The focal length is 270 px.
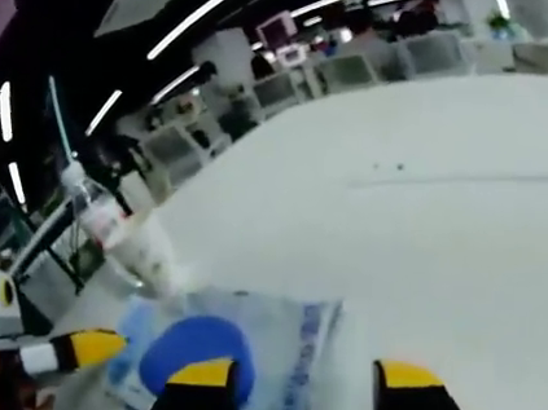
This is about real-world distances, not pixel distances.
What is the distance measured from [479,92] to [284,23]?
9.951 ft

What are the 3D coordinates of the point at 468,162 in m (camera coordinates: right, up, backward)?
(0.207, 0.054, -0.242)

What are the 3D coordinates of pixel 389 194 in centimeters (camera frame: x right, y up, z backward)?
(11.3, 1.2, -25.6)

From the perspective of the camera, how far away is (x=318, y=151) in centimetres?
43.7

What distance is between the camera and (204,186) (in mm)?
553

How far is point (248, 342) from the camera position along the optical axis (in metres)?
0.163

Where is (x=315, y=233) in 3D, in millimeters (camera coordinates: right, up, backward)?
(39, -27, -254)

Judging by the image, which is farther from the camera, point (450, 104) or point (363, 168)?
point (450, 104)

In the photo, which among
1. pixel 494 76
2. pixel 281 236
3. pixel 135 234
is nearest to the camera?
pixel 135 234

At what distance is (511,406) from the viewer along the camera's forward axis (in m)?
0.063

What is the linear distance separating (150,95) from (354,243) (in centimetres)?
555.6

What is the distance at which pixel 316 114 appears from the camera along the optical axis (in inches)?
27.13

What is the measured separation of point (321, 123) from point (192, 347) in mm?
529

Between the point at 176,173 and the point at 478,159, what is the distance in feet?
6.901

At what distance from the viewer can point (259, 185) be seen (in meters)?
0.421

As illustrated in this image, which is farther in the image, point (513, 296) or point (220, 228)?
point (220, 228)

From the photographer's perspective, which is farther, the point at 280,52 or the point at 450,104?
the point at 280,52

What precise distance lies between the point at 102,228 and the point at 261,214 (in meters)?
0.195

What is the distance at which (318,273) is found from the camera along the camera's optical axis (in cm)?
20.7

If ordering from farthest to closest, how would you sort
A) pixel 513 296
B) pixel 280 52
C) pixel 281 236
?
pixel 280 52 → pixel 281 236 → pixel 513 296

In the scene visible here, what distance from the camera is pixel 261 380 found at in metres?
0.133

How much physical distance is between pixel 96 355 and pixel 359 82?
2.278m

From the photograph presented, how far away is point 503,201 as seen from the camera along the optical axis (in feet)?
0.572
